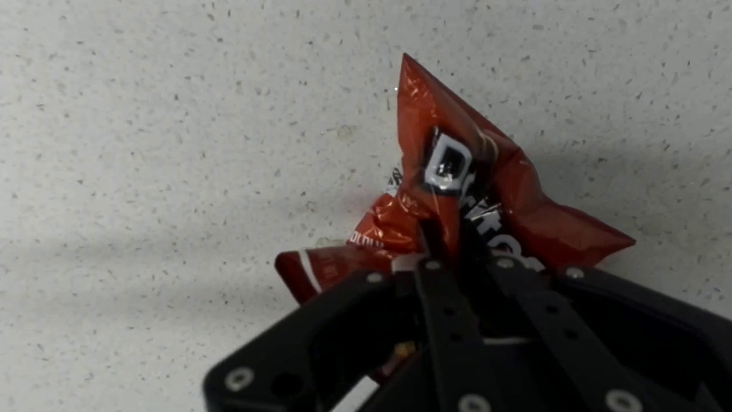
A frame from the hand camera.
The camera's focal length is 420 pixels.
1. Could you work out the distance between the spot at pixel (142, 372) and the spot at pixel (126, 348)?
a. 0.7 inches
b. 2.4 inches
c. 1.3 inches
a
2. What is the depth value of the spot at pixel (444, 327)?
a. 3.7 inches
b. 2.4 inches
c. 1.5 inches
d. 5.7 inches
a
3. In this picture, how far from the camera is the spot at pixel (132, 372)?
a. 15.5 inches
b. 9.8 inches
b
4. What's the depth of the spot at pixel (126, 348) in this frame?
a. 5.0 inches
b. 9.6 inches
b
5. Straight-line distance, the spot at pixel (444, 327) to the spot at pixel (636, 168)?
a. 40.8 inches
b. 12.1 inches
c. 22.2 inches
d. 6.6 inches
d
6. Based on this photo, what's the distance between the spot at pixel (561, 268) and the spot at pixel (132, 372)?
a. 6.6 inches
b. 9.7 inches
b
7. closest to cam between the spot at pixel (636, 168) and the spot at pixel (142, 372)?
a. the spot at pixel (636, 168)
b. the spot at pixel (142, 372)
a
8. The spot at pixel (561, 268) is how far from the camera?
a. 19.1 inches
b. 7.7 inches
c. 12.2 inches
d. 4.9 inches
d
